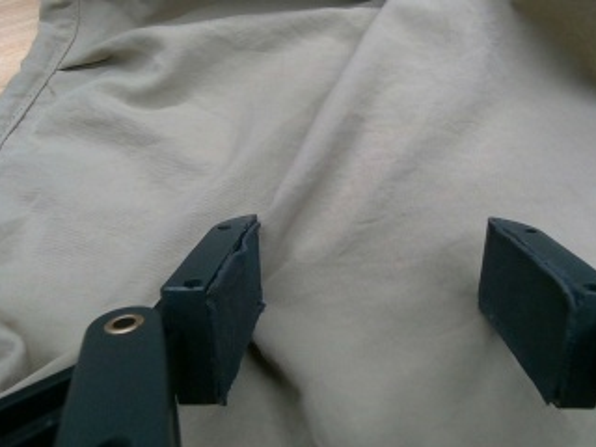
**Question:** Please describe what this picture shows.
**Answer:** The picture shows two dark gripper jaws held apart over a wrinkled, greyish-beige piece of fabric, with a small area of light wood-coloured surface visible in the upper left corner.

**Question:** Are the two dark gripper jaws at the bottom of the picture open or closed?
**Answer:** The gripper jaws are open.

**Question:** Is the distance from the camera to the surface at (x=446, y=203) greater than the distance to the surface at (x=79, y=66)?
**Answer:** No.

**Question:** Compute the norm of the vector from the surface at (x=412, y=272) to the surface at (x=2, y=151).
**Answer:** 0.142 metres.

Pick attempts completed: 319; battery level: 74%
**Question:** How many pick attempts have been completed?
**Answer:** 319 pick attempts

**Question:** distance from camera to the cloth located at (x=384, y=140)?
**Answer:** 0.131 metres.

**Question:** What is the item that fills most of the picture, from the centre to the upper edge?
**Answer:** A piece of greyish-beige fabric

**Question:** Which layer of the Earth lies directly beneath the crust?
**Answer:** The mantle lies directly beneath the Earth's crust.

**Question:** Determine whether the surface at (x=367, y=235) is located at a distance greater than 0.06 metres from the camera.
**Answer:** Yes.

